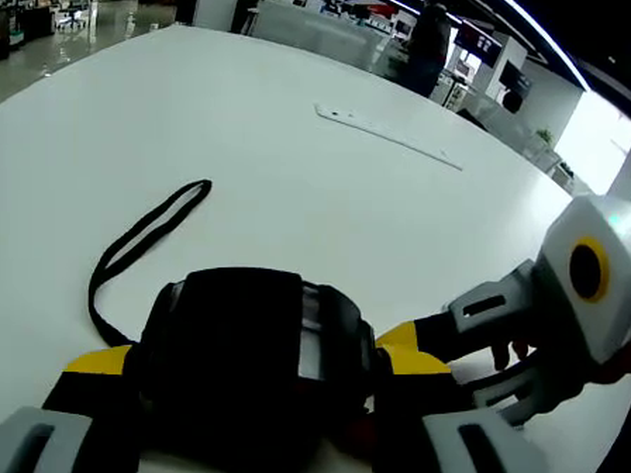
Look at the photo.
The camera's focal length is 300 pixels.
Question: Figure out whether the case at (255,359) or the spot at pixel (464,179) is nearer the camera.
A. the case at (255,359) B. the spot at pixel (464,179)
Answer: A

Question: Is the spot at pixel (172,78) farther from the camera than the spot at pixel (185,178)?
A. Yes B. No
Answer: A

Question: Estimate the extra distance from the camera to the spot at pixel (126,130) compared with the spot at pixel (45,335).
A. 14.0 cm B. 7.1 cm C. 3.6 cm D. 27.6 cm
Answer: A

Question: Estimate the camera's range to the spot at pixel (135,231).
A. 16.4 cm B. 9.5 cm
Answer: A

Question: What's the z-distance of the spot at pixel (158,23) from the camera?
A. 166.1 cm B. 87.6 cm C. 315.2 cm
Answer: C

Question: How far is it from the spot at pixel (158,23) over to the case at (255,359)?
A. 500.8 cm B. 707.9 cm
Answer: A

